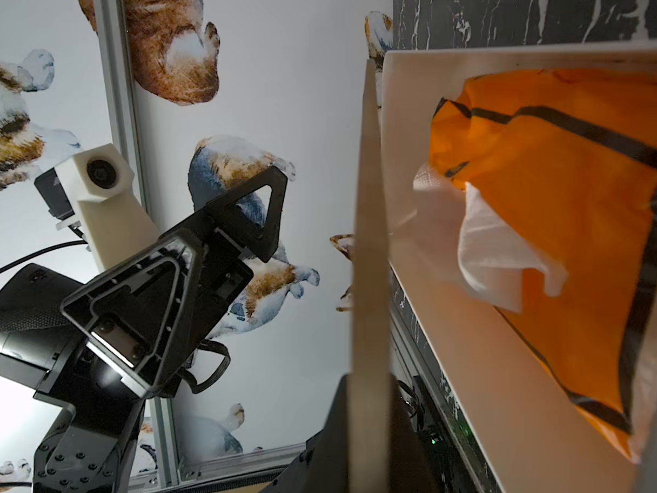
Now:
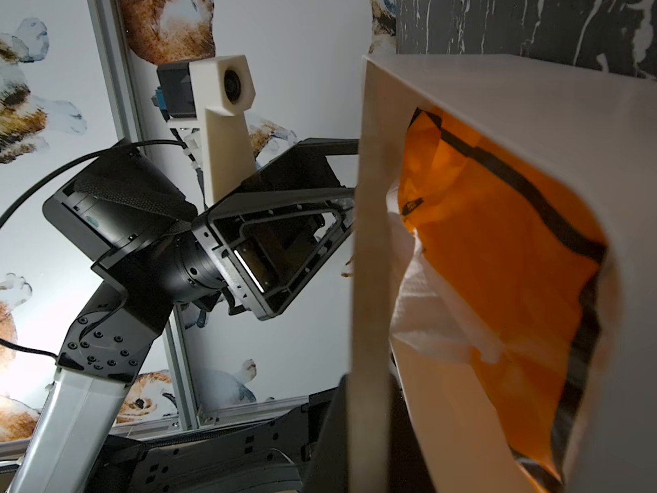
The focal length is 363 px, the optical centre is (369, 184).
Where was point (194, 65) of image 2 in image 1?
moved
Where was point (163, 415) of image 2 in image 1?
[139, 471]
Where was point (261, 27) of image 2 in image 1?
[264, 63]
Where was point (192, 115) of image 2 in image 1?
moved
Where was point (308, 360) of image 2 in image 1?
[299, 404]
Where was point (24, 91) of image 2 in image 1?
[23, 119]
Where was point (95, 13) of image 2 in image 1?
[105, 46]
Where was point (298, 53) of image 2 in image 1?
[299, 88]
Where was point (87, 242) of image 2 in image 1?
moved
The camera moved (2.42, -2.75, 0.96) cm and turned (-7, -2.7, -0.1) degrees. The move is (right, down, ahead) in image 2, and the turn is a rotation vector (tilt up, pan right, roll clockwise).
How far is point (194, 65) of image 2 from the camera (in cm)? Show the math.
Same point in image 1: it moved, so can't triangulate
Estimated depth: about 23.4 cm
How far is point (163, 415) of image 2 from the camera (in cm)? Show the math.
Same point in image 1: (139, 471)
Lens distortion: small, but non-square pixels can throw off triangulation
Estimated depth: about 73.1 cm
